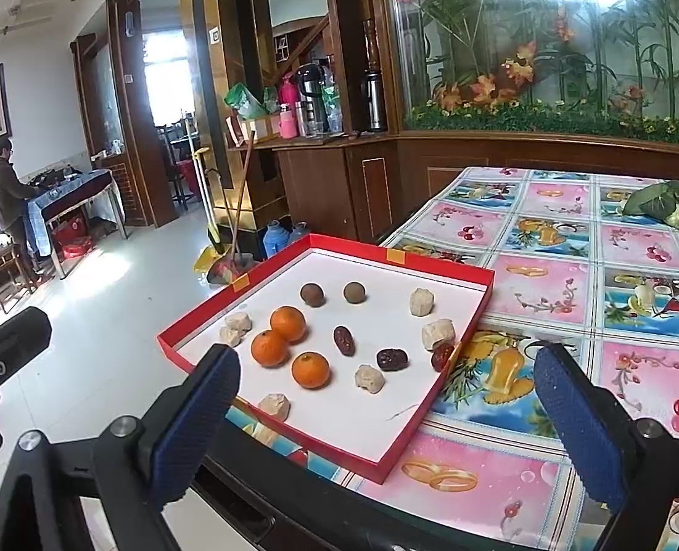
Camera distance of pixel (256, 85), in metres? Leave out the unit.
2.077
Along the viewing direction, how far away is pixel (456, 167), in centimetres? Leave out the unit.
148.4
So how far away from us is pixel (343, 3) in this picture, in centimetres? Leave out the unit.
143.6
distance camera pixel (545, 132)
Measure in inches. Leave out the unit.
48.4
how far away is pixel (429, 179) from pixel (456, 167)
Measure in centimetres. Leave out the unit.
14.4
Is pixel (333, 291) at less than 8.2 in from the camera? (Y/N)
N
